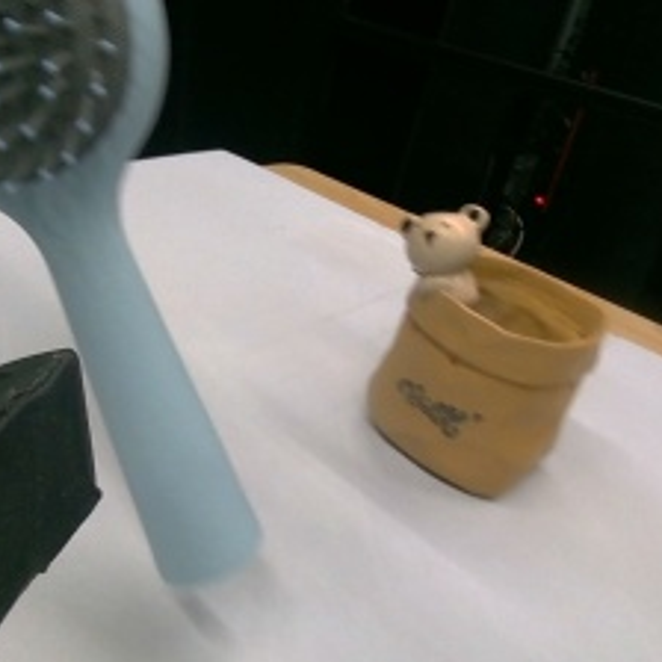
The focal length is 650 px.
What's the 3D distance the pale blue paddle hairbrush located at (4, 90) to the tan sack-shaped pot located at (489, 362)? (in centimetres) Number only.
16.9

